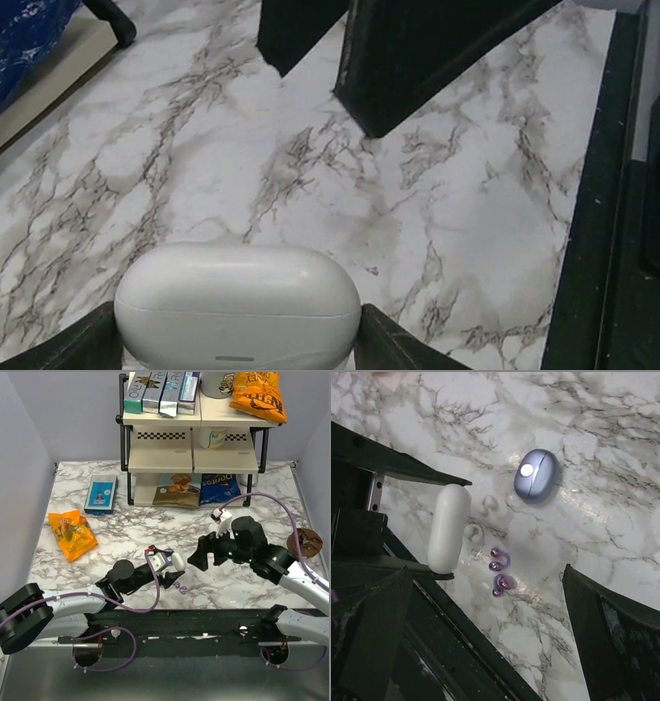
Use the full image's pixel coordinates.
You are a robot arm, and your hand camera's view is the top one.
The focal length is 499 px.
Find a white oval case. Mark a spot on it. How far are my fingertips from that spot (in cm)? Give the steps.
Where the fingertips would meet: at (239, 318), depth ≈ 14.9 cm
White oval case: at (236, 313), depth ≈ 12.6 cm
Forward = object depth − fingertip depth = 12.6 − 14.9 = -2.3 cm
Right of the fingertips ≈ 0.0 cm
Down from the fingertips ≈ -0.4 cm
Total distance = √(forward² + right² + down²) = √((-2.3)² + 0.0² + (-0.4)²) = 2.3 cm
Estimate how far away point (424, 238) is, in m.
0.339
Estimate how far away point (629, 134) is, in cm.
39.5
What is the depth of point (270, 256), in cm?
13.2
